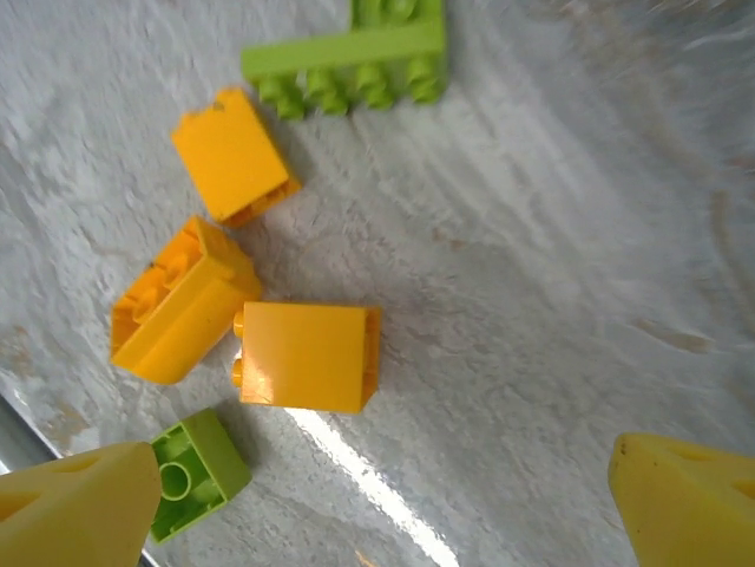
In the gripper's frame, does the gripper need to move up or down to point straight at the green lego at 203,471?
down
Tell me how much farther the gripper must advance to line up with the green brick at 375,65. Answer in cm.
8.4cm
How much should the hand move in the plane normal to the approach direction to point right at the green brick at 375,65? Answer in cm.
0.2cm to the left, 7.2cm up
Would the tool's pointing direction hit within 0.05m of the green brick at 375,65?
no
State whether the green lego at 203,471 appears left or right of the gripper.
left
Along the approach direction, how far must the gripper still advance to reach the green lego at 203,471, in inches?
2.0in
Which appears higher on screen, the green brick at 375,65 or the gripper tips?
the green brick at 375,65
